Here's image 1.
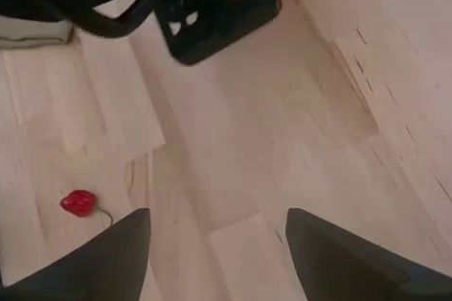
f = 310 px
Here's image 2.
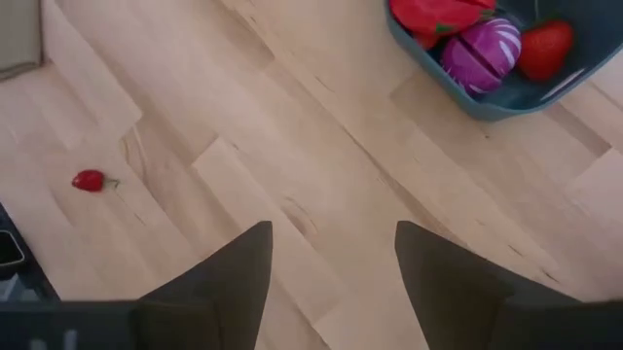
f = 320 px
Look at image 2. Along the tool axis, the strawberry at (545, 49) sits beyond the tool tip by 14.8 cm.
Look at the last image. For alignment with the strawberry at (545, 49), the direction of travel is right.
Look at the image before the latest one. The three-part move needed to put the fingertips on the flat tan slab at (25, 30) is 18.3 cm left, 7.4 cm up and 24.6 cm forward.
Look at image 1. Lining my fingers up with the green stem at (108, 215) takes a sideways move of 8.1 cm left.
